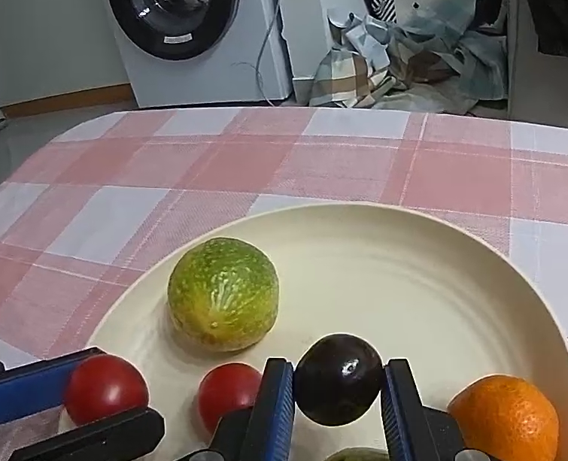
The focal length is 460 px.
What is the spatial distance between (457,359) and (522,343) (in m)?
0.027

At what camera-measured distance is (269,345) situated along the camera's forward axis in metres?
0.192

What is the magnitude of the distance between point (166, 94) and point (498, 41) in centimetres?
117.6

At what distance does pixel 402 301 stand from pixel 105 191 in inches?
10.26

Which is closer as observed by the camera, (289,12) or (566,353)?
(566,353)

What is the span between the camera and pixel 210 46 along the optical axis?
1380 millimetres

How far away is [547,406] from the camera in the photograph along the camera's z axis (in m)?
0.108

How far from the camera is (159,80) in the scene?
157.1cm

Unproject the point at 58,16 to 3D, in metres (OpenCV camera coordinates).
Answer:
(-1.015, -0.950, 1.709)

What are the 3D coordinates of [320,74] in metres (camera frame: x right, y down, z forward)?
(0.102, -0.462, 1.309)

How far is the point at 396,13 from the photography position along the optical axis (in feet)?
5.313

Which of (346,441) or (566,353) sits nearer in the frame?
(566,353)

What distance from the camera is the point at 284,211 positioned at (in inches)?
8.92

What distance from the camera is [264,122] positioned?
0.374 metres

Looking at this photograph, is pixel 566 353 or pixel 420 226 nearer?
pixel 566 353

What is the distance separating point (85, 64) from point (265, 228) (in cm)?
199.0

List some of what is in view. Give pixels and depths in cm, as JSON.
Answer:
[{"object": "plate", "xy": [465, 255], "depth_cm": 18.4}]

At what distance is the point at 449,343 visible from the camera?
17.2cm
